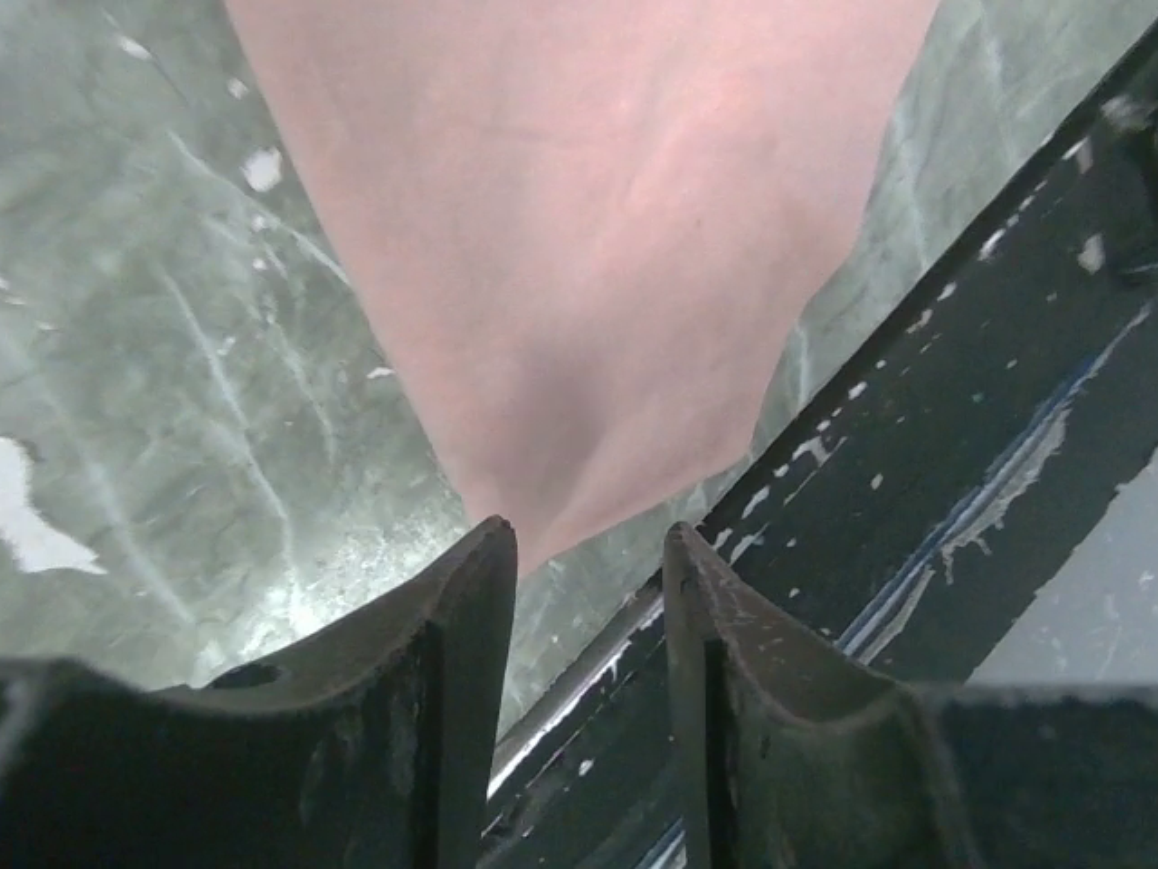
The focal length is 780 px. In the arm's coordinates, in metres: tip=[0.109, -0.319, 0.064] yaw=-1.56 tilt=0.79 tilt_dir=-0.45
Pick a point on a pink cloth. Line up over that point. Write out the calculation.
Pink cloth: pixel (585, 163)
Where the gripper would land: (517, 476)
Gap right in the image ≈ 0.016 m
Gap up in the image ≈ 0.073 m
Image right, in the arm's axes = (cos(yaw), sin(yaw)) = (cos(-1.56), sin(-1.56)) = (0.011, -1.000)
Image up, in the arm's axes = (-sin(yaw), cos(yaw)) = (1.000, 0.011)
Move = gap right × image right + gap up × image up = 0.016 × (0.011, -1.000) + 0.073 × (1.000, 0.011) = (0.073, -0.015) m
New position = tip + move = (0.109, -0.319) + (0.073, -0.015) = (0.182, -0.334) m
Distance to move = √(0.073² + (-0.015)²) = 0.075 m
Lined up before the move (within 0.02 m)? 0.075 ≥ 0.02, so no
